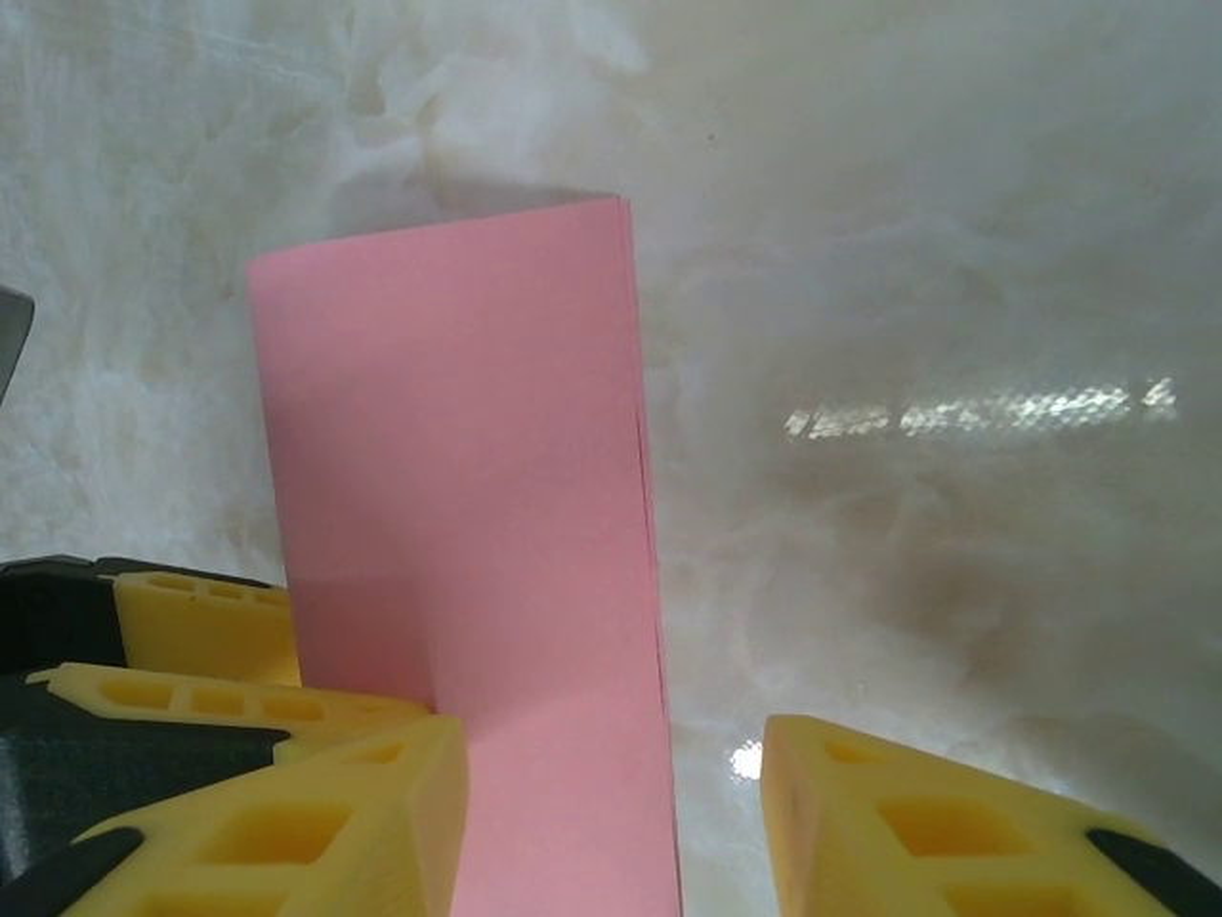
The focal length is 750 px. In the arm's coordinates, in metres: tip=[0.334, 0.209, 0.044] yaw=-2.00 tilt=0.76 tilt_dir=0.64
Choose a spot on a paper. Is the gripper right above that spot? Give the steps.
Paper: pixel (459, 497)
Going straight down, the gripper lands at: (754, 667)
Gap right in the picture ~ -0.050 m
Gap up in the picture ~ 0.025 m
Picture right, in the arm's axes = (cos(yaw), sin(yaw)) = (cos(-2.00), sin(-2.00)) = (-0.416, -0.909)
Picture up, in the arm's axes = (-sin(yaw), cos(yaw)) = (0.909, -0.416)
Move = gap right * picture right + gap up * picture up = -0.050 * (-0.416, -0.909) + 0.025 * (0.909, -0.416) = (0.044, 0.035) m
Target = tip + move = (0.334, 0.209) + (0.044, 0.035) = (0.378, 0.244) m
Length of the move = sqrt(0.044**2 + 0.035**2) = 0.056 m
Lined up (within 0.02 m)? 0.056 >= 0.02, so no
